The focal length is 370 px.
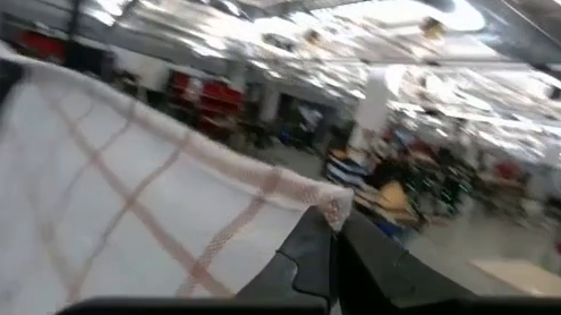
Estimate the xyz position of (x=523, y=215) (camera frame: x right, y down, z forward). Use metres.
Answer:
(3.490, 0.840, 5.167)

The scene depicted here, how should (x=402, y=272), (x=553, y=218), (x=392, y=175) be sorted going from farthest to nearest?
(x=553, y=218)
(x=392, y=175)
(x=402, y=272)

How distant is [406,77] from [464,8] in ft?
5.874

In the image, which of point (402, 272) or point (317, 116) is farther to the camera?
point (317, 116)

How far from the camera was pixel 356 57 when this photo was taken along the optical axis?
5.351 meters

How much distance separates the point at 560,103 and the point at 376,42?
262.6 centimetres

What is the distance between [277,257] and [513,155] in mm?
6002

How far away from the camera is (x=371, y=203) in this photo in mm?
3520

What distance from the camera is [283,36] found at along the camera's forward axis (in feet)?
18.286

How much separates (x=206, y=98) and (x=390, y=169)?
311.2cm

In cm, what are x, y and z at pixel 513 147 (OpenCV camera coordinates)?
(328.9, -13.6, 507.5)

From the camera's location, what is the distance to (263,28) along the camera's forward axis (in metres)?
5.582

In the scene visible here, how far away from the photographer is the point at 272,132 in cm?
583.7

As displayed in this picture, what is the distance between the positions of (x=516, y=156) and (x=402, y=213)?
2760mm

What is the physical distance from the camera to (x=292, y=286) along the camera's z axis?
61 millimetres

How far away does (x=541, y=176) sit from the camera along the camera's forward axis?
505.6 cm

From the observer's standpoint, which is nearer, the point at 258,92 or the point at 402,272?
the point at 402,272

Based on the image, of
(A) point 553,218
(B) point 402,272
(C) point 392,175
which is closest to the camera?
(B) point 402,272

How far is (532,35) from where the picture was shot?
3.599 metres

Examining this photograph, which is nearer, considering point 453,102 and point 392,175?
point 392,175

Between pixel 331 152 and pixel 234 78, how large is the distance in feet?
7.352

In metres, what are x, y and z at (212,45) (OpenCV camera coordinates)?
(-1.038, -1.706, 5.659)

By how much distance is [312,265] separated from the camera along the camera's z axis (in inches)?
2.65
